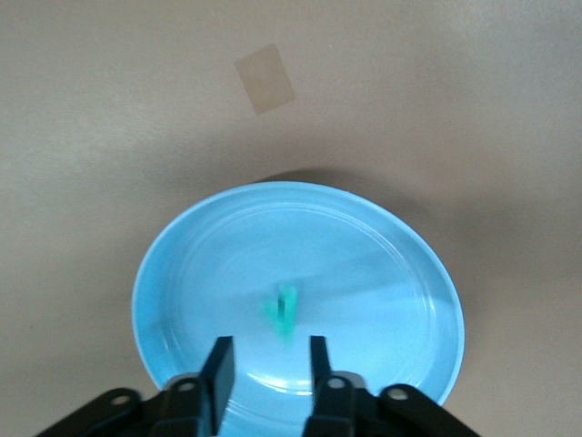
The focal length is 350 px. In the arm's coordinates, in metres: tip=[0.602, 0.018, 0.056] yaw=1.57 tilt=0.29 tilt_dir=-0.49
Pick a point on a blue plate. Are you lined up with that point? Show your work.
Blue plate: at (300, 300)
Spot straight below the gripper: (289, 291)
Gap right in the image ≈ 0.006 m
Gap up in the image ≈ -0.007 m
Image right, in the arm's axes = (cos(yaw), sin(yaw)) = (cos(1.57), sin(1.57)) = (0.001, 1.000)
Image up, in the arm's axes = (-sin(yaw), cos(yaw)) = (-1.000, 0.001)
Move = gap right · image right + gap up · image up = 0.006 · (0.001, 1.000) + (-0.007) · (-1.000, 0.001) = (0.007, 0.006) m
New position = tip + move = (0.602, 0.018) + (0.007, 0.006) = (0.609, 0.024) m
Distance to move = √(0.007² + 0.006²) = 0.009 m
Lined up (within 0.02 m)? 0.009 < 0.02, so yes
